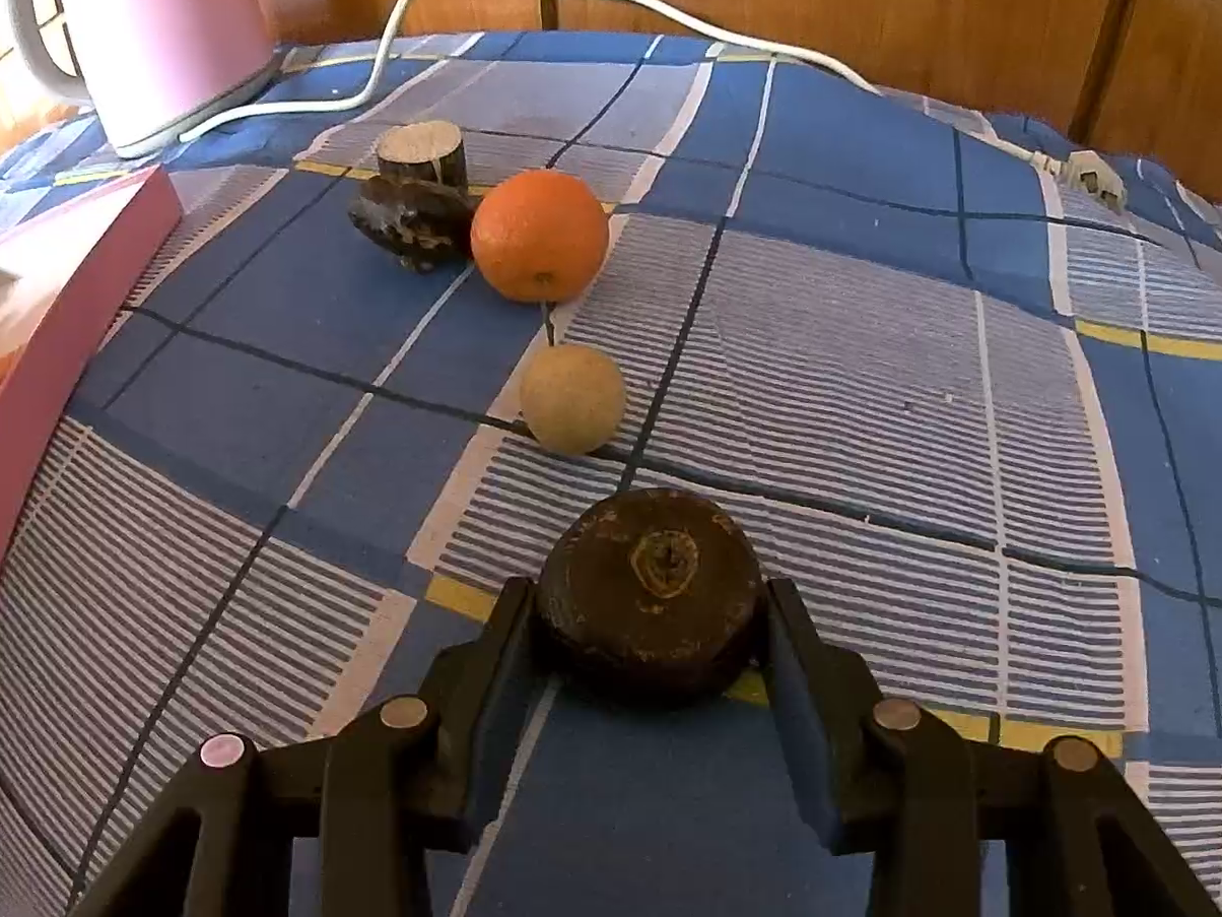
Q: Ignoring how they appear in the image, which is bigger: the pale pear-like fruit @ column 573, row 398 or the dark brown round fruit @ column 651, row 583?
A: The dark brown round fruit.
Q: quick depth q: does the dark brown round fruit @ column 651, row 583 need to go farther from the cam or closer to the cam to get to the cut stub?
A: Farther.
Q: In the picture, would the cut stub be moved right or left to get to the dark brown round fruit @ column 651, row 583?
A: Right.
